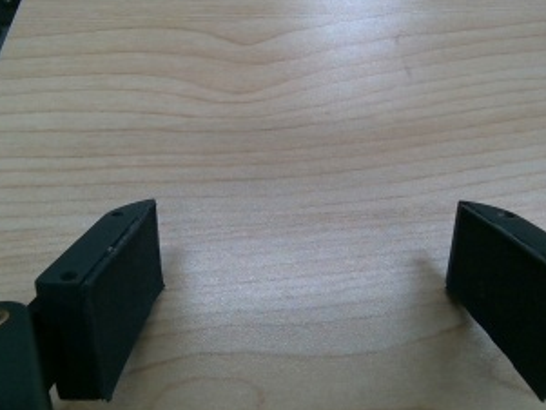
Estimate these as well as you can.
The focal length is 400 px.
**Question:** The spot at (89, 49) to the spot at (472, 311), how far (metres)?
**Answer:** 0.151 meters

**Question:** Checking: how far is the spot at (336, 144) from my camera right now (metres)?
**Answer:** 0.126 meters

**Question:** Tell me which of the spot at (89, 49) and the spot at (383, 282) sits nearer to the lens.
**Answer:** the spot at (383, 282)

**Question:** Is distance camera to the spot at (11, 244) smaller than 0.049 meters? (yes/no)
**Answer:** no

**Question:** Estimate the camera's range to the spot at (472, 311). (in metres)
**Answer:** 0.086 meters

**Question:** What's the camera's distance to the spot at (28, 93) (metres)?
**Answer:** 0.136 meters

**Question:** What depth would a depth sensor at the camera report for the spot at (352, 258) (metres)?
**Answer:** 0.108 meters

